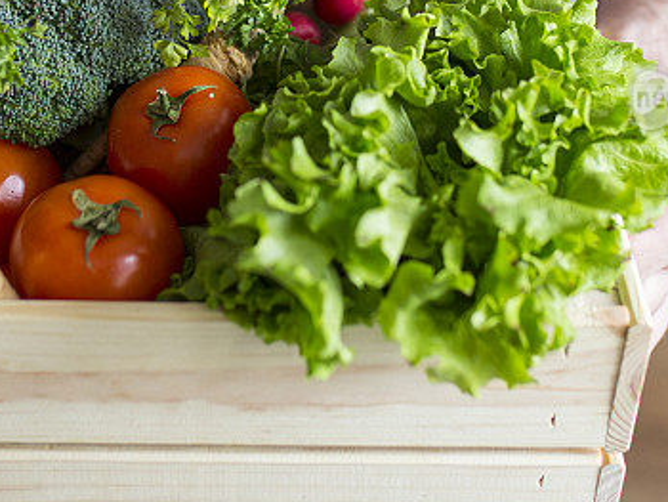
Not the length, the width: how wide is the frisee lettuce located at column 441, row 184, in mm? My estimate is 223 millimetres.
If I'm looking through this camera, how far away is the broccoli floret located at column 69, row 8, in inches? I'd estimate 36.8 inches.
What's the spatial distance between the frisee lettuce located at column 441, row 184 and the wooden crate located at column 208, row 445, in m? Roughly 0.157 metres.
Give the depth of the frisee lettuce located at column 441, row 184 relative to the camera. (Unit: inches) 34.3 inches.
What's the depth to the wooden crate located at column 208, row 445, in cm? 89.3 centimetres.
